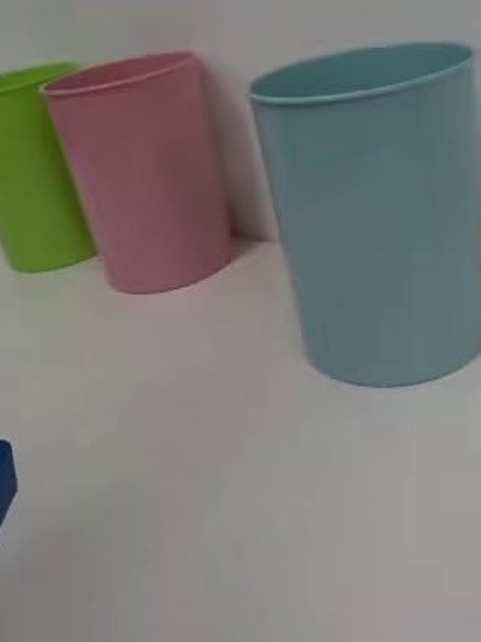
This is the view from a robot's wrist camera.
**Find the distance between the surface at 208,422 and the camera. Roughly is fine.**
The camera is 522 mm from the surface at 208,422.

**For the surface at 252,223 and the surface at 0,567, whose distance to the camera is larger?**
The farther one is the surface at 252,223.

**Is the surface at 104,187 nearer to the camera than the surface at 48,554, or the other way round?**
Looks like the surface at 48,554.

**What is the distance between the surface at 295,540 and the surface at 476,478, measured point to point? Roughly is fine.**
About 115 mm apart.

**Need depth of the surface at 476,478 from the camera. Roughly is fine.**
That's 420 mm.

